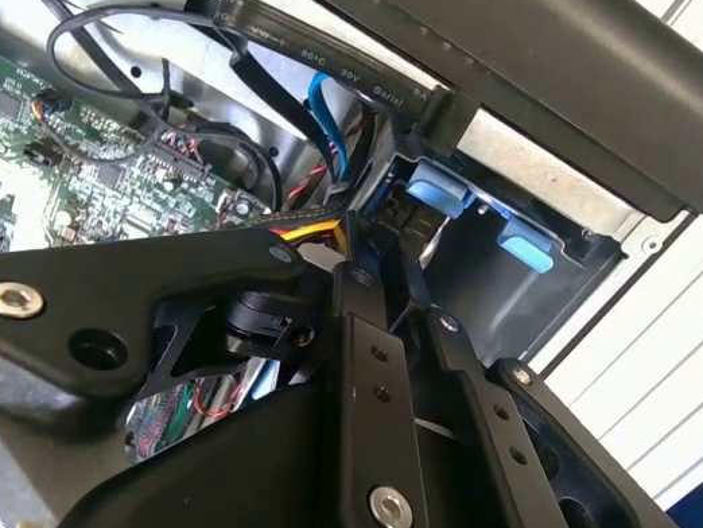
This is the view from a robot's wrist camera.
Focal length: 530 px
Depth of the spot at (476, 195) from the viewer?
=> 15.5 cm
Distance, the spot at (121, 105) to the spot at (492, 482)?
=> 28.3 cm
camera to the spot at (492, 482) distance pls
=> 7.5 cm
What is the distance between the camera and the spot at (573, 80)?
=> 12.4 cm
Please tell me the depth of the spot at (121, 105) as seen from the camera.
=> 28.8 cm
How far do you reckon the spot at (375, 461) is from the spot at (573, 80)?
=> 10.0 cm
distance from camera to the spot at (539, 338)?
=> 16.5 cm
Depth of the spot at (375, 461) from the viewer?
=> 6.9 cm
